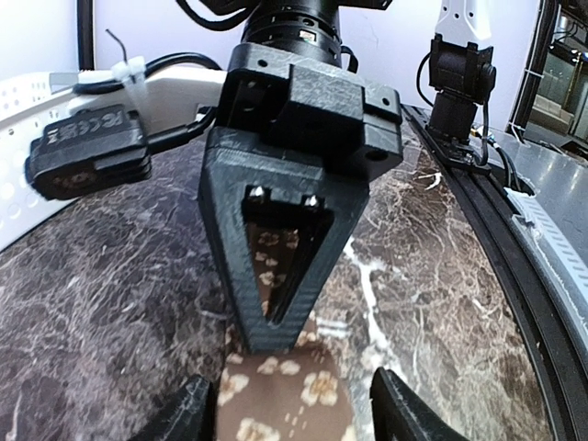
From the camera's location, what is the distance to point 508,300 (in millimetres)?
165

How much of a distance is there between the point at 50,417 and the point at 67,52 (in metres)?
0.780

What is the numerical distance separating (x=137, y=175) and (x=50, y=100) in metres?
0.097

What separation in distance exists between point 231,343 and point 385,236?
12.8 centimetres

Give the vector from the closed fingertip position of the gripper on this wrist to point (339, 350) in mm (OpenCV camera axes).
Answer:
(22, 4, 41)

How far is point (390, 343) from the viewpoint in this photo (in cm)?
13.8

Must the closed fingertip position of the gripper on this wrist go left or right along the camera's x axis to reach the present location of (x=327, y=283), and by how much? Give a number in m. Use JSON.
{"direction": "right", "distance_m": 0.020}

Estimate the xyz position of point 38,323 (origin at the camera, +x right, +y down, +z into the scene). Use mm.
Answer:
(-123, 51, 117)

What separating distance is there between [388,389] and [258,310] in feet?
0.176

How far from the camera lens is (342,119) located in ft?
0.321

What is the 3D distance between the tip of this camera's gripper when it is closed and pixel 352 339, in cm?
5.4

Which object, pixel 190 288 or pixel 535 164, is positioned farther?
pixel 535 164

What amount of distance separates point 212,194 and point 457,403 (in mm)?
137

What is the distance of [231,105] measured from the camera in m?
0.111

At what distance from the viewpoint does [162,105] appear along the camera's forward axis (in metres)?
0.119

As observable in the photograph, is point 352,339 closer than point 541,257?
Yes

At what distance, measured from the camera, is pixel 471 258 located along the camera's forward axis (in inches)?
7.76

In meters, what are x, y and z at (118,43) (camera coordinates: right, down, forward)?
(-0.387, -0.413, 0.579)

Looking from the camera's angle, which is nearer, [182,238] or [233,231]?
[233,231]

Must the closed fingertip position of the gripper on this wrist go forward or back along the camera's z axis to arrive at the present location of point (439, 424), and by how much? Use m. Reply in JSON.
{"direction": "back", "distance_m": 0.035}

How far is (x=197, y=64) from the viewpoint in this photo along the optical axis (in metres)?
0.116

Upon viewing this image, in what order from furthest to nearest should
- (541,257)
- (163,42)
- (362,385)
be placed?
(163,42) → (541,257) → (362,385)

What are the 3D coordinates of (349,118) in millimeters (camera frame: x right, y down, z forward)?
(21, -33, 97)

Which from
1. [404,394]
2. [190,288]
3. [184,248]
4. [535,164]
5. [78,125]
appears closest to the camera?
[404,394]

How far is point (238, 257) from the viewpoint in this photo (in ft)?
0.357

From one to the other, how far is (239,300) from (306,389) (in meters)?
0.041

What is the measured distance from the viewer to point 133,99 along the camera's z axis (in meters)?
0.110
